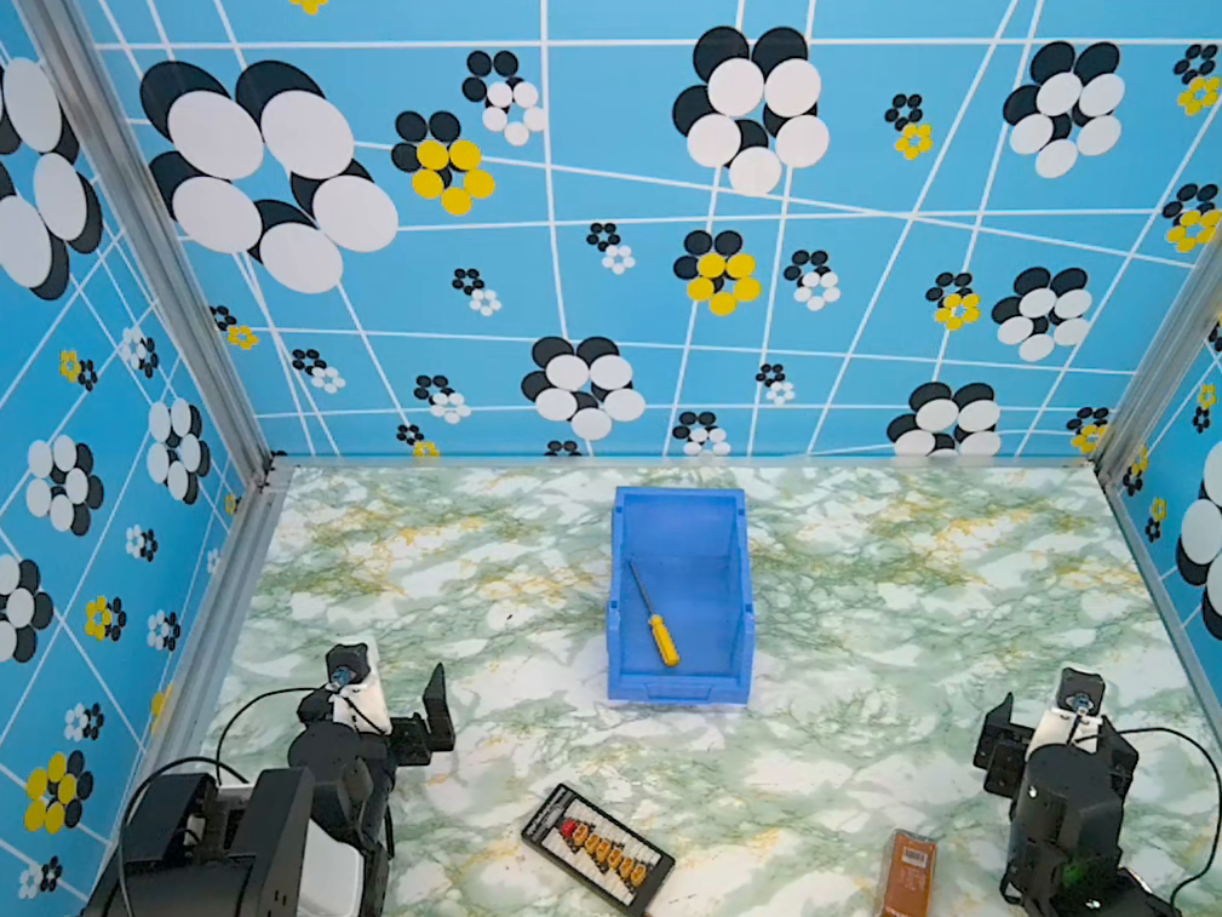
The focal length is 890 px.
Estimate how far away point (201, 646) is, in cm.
110.4
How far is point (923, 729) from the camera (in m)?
0.97
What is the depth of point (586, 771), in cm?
94.5
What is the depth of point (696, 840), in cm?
89.9
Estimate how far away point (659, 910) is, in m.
0.86
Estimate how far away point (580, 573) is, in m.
1.10
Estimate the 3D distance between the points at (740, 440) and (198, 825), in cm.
88.2
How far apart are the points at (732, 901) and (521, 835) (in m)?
0.22
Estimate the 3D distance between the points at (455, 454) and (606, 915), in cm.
66.0
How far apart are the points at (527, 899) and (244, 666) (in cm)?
43.2
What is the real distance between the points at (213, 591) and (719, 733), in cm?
68.1
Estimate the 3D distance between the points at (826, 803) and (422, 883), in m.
0.41
